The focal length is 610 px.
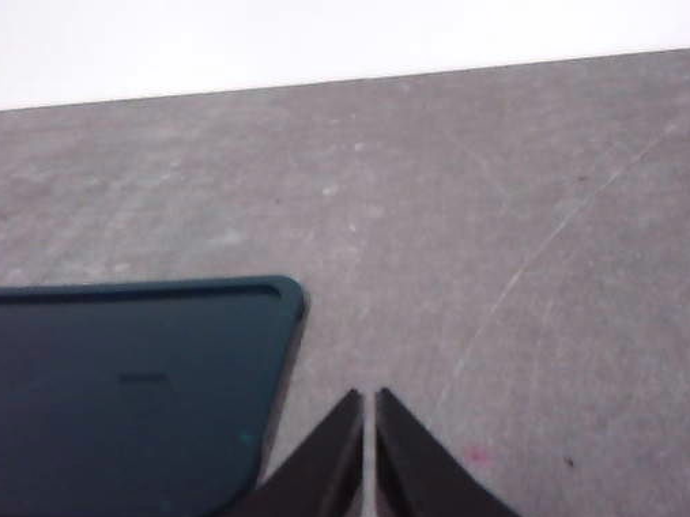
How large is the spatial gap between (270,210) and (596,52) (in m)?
0.430

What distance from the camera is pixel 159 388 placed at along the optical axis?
1.007ft

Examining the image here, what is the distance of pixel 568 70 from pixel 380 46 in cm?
20.4

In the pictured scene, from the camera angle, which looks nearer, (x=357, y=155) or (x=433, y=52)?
(x=357, y=155)

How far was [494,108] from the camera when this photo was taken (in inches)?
22.90

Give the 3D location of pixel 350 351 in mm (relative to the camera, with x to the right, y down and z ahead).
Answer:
(3, 49, 320)

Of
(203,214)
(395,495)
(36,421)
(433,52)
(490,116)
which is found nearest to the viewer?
(395,495)

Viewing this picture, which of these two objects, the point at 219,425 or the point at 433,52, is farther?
the point at 433,52

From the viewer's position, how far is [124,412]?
29.7 cm

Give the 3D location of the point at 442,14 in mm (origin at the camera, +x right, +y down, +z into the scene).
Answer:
(106, -263, 663)

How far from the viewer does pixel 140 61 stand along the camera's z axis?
0.729 m

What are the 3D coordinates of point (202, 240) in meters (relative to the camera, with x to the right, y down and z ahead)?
(-0.101, -0.013, 0.438)

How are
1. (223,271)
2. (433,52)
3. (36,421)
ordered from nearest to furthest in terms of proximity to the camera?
(36,421) < (223,271) < (433,52)

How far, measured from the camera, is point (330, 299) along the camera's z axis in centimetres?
36.0

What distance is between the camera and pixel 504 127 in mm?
541

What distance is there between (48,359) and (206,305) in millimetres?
86

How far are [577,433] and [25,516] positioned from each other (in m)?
0.229

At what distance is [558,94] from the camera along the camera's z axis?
23.16 inches

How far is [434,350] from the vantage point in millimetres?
312

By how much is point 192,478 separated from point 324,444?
0.605ft

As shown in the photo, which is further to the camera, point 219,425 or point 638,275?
point 638,275

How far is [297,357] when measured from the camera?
0.321 metres

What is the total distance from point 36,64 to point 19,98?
0.054 meters
